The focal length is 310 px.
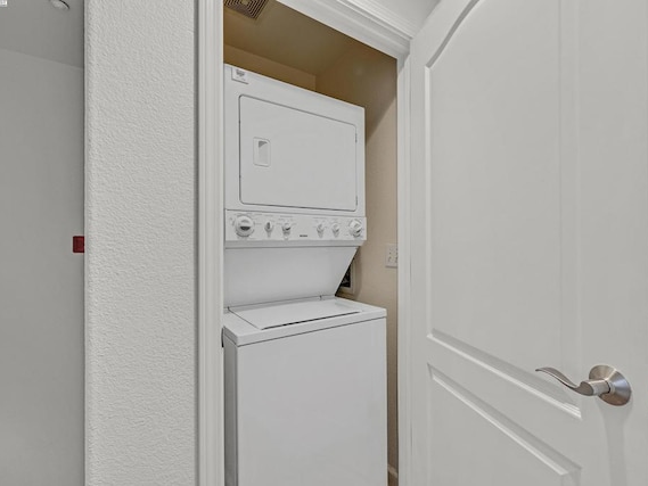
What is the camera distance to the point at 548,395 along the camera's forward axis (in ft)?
2.37

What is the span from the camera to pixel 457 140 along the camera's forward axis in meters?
1.01

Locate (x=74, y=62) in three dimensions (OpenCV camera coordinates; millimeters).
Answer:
(-1207, -879, 1542)

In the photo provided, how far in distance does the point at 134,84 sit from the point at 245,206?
55 centimetres

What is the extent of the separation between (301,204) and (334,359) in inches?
26.3

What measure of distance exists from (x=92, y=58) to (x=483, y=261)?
1.11 m

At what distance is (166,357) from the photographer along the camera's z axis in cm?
80

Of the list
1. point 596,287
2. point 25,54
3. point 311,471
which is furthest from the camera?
point 25,54

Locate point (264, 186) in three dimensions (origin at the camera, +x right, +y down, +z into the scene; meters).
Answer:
(-0.24, -0.23, 1.28)

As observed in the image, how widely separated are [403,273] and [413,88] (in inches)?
31.1

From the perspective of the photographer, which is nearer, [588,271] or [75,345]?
[588,271]

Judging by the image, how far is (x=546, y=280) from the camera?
2.36ft

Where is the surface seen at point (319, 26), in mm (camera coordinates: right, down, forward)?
(-21, -1201, 1711)

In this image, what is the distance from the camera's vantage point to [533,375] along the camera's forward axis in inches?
29.6

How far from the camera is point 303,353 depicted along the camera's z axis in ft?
3.83

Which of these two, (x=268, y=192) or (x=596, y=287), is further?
(x=268, y=192)

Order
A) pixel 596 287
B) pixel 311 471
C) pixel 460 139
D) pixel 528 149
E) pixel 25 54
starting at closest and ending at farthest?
pixel 596 287
pixel 528 149
pixel 460 139
pixel 311 471
pixel 25 54

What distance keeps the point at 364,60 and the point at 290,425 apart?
1.90m

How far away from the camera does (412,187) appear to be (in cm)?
128

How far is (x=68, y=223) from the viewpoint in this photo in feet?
5.12

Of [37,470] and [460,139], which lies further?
[37,470]

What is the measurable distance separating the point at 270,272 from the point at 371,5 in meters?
1.16

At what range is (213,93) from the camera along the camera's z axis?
85cm
